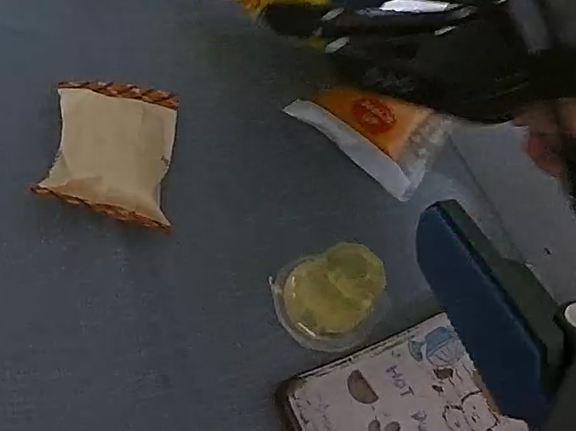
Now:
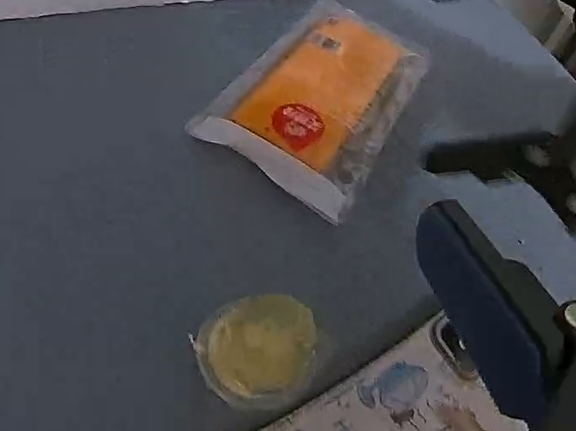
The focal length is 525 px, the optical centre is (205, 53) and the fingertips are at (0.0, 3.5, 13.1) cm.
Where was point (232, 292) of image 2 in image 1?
[309, 246]
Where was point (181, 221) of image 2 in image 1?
[270, 180]
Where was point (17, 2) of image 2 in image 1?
out of view
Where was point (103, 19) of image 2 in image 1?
[205, 3]
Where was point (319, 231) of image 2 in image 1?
[387, 205]
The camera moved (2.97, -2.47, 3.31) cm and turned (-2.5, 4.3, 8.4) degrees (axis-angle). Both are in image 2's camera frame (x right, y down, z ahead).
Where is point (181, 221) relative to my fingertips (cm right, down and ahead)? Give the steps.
Match in image 1: (270, 180)
Lens distortion: small
Without the rotation = (270, 180) rotated by (2.5, -4.3, -8.4) degrees = (246, 147)
Shift in y = 147 − 221 = -74 px
Pixels from centre = 147 − 53 = 94 px
Depth = (focal length × move down − pixels from centre × move ahead) / shift = (525 × (-2.47) − 94 × 3.31) / (-74) = (-1296.75 − 311.14) / (-74) = -1607.89 / (-74) = 21.7 cm
Right of the camera ≈ -1.0 cm
Down from the camera ≈ 7.3 cm
From the fingertips = (right, down, depth) − fingertips = (-1.0, 7.3, 21.7) − (0.0, 3.5, 13.1) = (-1.0, 3.8, 8.6) cm
If I closed now, would that point be between the fingertips? no
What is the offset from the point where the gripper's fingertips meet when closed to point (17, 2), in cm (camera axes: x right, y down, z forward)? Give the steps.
Match in image 1: out of view, so can't triangulate
Estimated depth ≈ 28.0 cm
Right of the camera ≈ -10.5 cm
Down from the camera ≈ -2.9 cm
From the fingertips = (right, down, depth) − fingertips = (-10.5, -2.9, 28.0) − (0.0, 3.5, 13.1) = (-10.5, -6.4, 14.9) cm
If I closed now, would that point be between the fingertips? no
